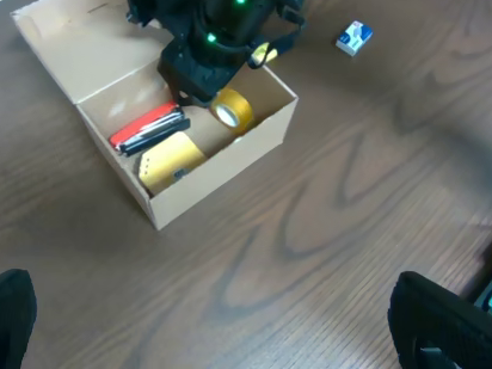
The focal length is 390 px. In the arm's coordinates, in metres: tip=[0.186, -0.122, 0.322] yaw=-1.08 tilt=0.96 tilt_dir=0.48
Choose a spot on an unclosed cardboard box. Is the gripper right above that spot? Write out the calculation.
Unclosed cardboard box: pixel (219, 172)
Going straight down, the gripper lands at: (201, 348)
Offset right in the picture ≈ 0.014 m
Offset up in the picture ≈ 0.171 m
Picture right, in the arm's axes = (cos(yaw), sin(yaw)) = (cos(-1.08), sin(-1.08)) = (0.471, -0.882)
Picture up, in the arm's axes = (-sin(yaw), cos(yaw)) = (0.882, 0.471)
Move = offset right * picture right + offset up * picture up = 0.014 * (0.471, -0.882) + 0.171 * (0.882, 0.471) = (0.157, 0.068) m
New position = tip + move = (0.186, -0.122) + (0.157, 0.068) = (0.343, -0.054) m
Distance to move = sqrt(0.157^2 + 0.068^2) = 0.171 m
Lined up (within 0.02 m)? 0.171 >= 0.02, so no
